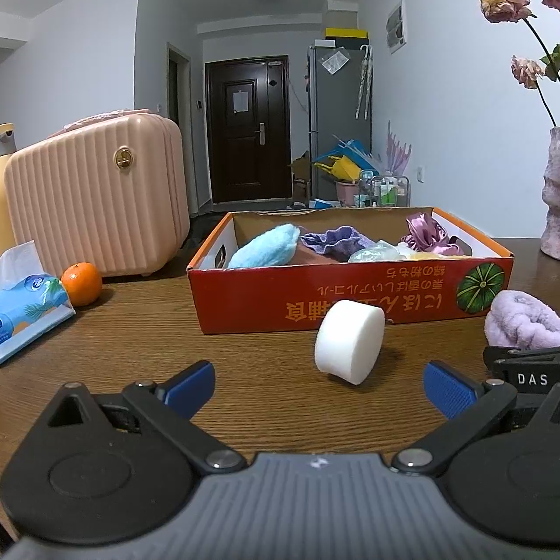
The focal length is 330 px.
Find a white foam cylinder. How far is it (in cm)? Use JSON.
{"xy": [350, 341], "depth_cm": 22.4}
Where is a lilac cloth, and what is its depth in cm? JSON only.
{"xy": [524, 324], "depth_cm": 22.6}
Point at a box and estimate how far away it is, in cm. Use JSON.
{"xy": [278, 292], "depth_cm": 29.9}
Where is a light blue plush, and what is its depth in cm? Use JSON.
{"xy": [264, 250], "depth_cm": 31.7}
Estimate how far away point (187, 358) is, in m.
0.28
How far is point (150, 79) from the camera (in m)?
2.28
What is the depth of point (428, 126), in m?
1.59
